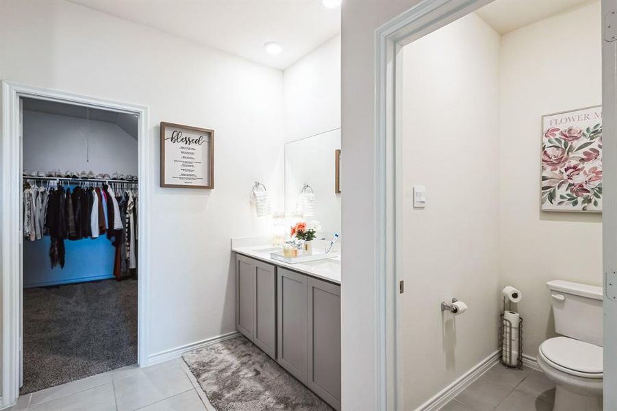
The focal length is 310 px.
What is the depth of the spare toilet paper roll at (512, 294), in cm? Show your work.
Edges: (502, 294), (521, 294)
Real size ≈ 14.2 cm
Size in pixels = 521 - 502 = 19 px
Depth = focal length × real size / size in pixels = 310 × 14.2 / 19 = 231.7 cm
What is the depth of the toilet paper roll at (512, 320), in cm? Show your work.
Edges: (503, 318), (520, 319)
Real size ≈ 12.6 cm
Size in pixels = √((520 - 503)² + (319 - 318)²) = 17 px
Depth = focal length × real size / size in pixels = 310 × 12.6 / 17 = 229.8 cm
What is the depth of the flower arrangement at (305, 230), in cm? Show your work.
Edges: (290, 230), (318, 230)
Real size ≈ 23.0 cm
Size in pixels = 318 - 290 = 28 px
Depth = focal length × real size / size in pixels = 310 × 23.0 / 28 = 254.6 cm
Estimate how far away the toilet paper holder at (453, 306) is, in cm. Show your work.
Edges: (440, 306), (467, 306)
Real size ≈ 16.3 cm
Size in pixels = 467 - 440 = 27 px
Depth = focal length × real size / size in pixels = 310 × 16.3 / 27 = 187.1 cm
